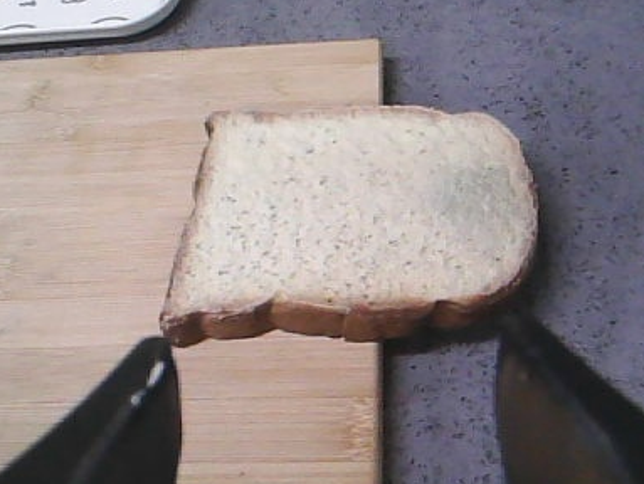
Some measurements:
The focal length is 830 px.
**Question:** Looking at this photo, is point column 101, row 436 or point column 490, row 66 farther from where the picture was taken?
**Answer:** point column 490, row 66

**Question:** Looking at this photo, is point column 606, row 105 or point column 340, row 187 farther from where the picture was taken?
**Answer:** point column 606, row 105

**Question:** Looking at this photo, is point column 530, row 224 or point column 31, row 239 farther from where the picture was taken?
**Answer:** point column 31, row 239

